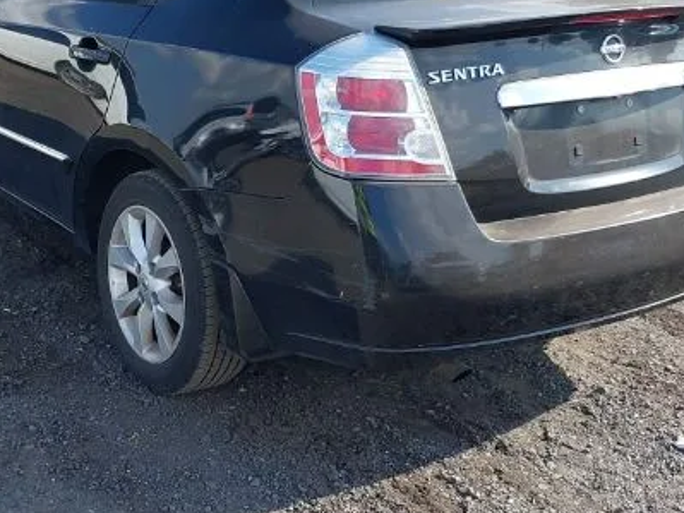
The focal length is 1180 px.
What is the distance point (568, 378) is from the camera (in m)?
4.18

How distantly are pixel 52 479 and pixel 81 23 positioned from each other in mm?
1552

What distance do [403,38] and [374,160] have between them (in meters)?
0.34

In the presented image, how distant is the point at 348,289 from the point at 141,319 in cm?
99

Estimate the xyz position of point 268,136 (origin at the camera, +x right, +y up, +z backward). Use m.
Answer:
(-0.20, 0.33, -3.23)

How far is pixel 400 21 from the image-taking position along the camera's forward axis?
3263mm

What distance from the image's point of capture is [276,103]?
10.5 ft

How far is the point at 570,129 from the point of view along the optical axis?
3.38 meters

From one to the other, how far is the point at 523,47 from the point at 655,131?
561 millimetres

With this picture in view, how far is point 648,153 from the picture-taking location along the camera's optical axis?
3.59m

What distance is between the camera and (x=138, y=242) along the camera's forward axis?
380 cm

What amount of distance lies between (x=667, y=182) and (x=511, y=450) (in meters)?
0.93

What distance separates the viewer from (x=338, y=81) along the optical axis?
3.12m

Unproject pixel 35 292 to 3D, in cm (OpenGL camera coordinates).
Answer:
(-122, -15, -464)

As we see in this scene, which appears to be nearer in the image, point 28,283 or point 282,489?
point 282,489

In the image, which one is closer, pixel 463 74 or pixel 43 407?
pixel 463 74

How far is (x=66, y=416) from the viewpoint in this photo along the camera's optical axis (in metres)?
3.76

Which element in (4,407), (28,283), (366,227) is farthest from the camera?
(28,283)

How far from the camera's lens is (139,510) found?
3296 mm

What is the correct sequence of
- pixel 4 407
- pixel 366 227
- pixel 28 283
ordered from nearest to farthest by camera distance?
pixel 366 227 < pixel 4 407 < pixel 28 283

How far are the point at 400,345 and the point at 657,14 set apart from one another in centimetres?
128

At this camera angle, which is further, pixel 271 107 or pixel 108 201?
pixel 108 201

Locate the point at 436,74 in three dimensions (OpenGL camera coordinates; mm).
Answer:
(251, 487, -3168)
